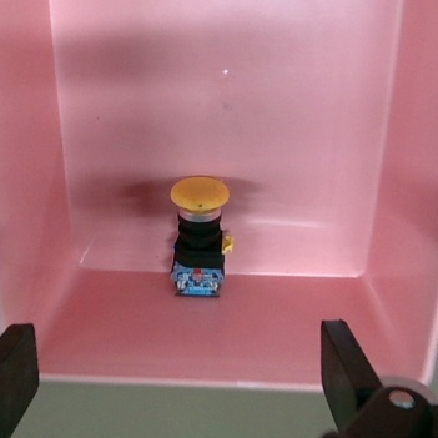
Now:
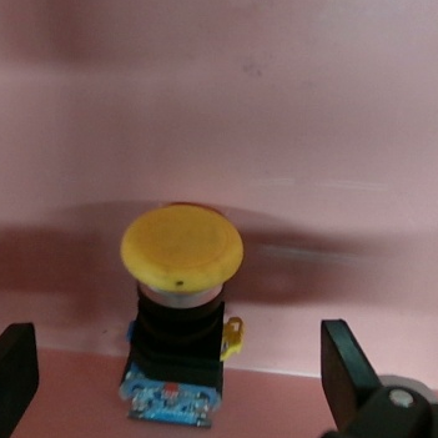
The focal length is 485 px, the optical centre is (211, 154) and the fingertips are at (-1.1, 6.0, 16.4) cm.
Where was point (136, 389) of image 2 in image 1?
[179, 275]
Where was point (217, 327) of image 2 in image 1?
[220, 235]
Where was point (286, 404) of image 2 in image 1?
[260, 288]
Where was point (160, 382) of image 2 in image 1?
[191, 268]
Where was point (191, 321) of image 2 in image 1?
[207, 231]
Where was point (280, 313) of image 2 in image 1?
[252, 235]
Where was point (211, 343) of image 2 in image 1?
[217, 244]
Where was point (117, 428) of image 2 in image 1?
[170, 302]
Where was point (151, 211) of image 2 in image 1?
[181, 180]
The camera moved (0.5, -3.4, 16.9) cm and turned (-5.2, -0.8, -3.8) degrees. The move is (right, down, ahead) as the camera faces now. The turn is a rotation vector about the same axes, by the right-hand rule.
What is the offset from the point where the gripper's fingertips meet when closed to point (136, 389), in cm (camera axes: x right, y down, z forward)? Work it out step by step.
In image 1: (179, 275)
Lens distortion: small
With the camera's turn undone = (179, 275) rotated by (5.2, 0.8, 3.8) degrees = (180, 227)
Parallax in y = 227 - 389 = -162 px
Pixels from centre = 227 - 154 = 73 px
Depth = (focal length * move down - pixels from centre * move ahead) / parallax = (485 * (-3.4) - 73 * 16.9) / (-162) = (-1649 - 1233.7) / (-162) = -2882.7 / (-162) = 17.8 cm
Right of the camera = (x - centre x) * depth / focal length = (136 - 211) * 17.8 / 485 = -2.8 cm
Down from the camera = (y - centre y) * depth / focal length = (389 - 154) * 17.8 / 485 = 8.6 cm
From the fingertips = (right, down, depth) - fingertips = (-2.8, 8.6, 17.8) - (-1.1, 6.0, 16.4) = (-1.7, 2.6, 1.4) cm
Between the fingers? no
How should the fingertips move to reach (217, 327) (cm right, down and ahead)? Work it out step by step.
In image 1: (220, 235)
Lens distortion: small
With the camera's turn undone = (220, 235) rotated by (5.2, 0.8, 3.8) degrees = (223, 191)
Parallax in y = 191 - 327 = -136 px
Pixels from centre = 191 - 154 = 37 px
Depth = (focal length * move down - pixels from centre * move ahead) / parallax = (485 * (-3.4) - 37 * 16.9) / (-136) = (-1649 - 625.3) / (-136) = -2274.3 / (-136) = 16.7 cm
Right of the camera = (x - centre x) * depth / focal length = (217 - 211) * 16.7 / 485 = 0.2 cm
Down from the camera = (y - centre y) * depth / focal length = (327 - 154) * 16.7 / 485 = 6.0 cm
From the fingertips = (right, down, depth) - fingertips = (0.2, 6.0, 16.7) - (-1.1, 6.0, 16.4) = (1.3, 0.0, 0.3) cm
Between the fingers? yes
